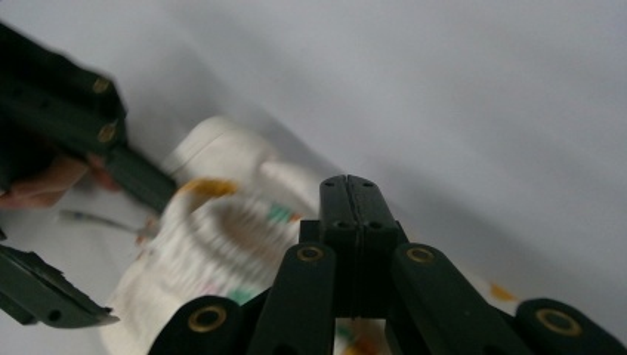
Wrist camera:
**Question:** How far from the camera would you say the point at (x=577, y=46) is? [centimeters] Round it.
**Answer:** approx. 12 cm

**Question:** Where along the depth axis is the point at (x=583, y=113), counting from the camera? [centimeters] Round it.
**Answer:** approx. 11 cm

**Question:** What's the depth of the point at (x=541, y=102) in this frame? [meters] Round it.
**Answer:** approx. 0.11 m

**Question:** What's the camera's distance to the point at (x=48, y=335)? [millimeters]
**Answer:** approx. 189 mm

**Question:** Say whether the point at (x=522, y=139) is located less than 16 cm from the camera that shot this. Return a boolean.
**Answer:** true

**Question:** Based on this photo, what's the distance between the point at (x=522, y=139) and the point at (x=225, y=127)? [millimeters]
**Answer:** approx. 107 mm

